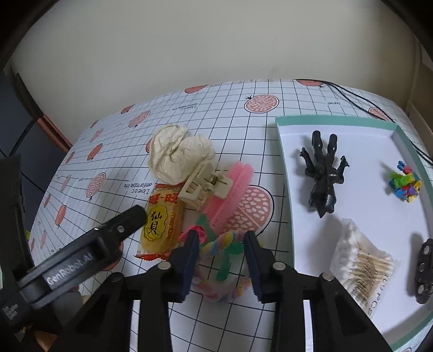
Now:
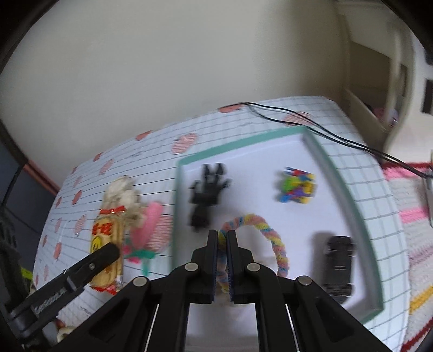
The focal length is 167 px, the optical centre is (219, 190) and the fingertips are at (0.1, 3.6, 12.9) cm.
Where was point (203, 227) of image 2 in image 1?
[318, 208]
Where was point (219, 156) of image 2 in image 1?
[318, 128]
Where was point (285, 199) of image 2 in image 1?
[399, 194]
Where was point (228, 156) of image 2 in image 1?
[327, 130]
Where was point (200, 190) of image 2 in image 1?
[312, 160]
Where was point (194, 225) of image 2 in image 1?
[314, 204]
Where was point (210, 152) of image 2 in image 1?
[307, 120]
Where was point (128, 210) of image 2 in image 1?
[204, 169]
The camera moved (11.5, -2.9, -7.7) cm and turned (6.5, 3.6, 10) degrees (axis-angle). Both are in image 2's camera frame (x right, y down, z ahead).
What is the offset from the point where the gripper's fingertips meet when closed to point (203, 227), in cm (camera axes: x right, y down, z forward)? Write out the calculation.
In image 1: (318, 208)
Lens distortion: too large to triangulate
Depth: about 21.1 cm
Right of the camera = (x - centre x) * depth / focal length = (203 - 219) * 21.1 / 167 = -2.0 cm
Down from the camera = (y - centre y) * depth / focal length = (227 - 190) * 21.1 / 167 = 4.7 cm
From the fingertips = (right, down, depth) - fingertips = (-2.0, 4.7, 21.1) - (0.1, 3.6, 12.9) = (-2.1, 1.1, 8.2) cm
Between the fingers? no
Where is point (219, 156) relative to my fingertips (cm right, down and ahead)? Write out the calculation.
In image 1: (318, 128)
Lens distortion: too large to triangulate
Depth: about 28.3 cm
Right of the camera = (x - centre x) * depth / focal length = (219 - 219) * 28.3 / 167 = 0.0 cm
Down from the camera = (y - centre y) * depth / focal length = (156 - 190) * 28.3 / 167 = -5.8 cm
From the fingertips = (right, down, depth) - fingertips = (0.0, -5.8, 28.3) - (0.1, 3.6, 12.9) = (-0.1, -9.4, 15.4) cm
Between the fingers? no
